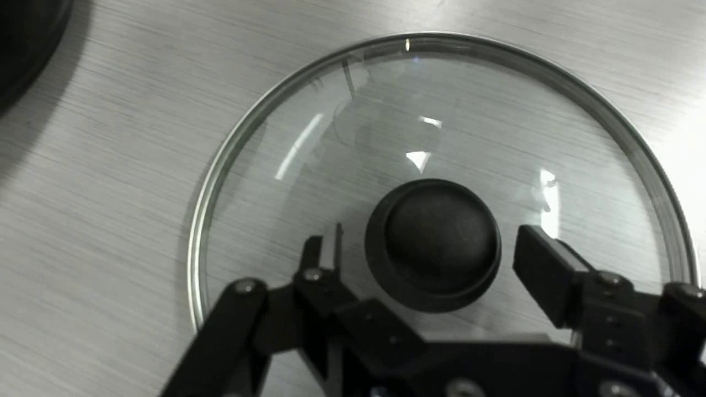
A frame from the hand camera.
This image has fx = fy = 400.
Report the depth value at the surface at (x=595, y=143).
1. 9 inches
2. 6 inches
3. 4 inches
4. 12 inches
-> 1. 9 inches
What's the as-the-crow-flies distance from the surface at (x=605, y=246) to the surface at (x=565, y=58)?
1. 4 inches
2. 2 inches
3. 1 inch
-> 1. 4 inches
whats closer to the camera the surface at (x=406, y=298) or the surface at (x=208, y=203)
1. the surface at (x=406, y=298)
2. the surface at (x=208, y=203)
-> 1. the surface at (x=406, y=298)
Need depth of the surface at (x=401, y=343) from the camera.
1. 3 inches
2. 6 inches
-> 1. 3 inches
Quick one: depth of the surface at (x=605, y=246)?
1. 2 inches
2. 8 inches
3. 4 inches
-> 2. 8 inches
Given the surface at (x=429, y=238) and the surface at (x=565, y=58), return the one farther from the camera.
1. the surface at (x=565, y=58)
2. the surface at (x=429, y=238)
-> 1. the surface at (x=565, y=58)
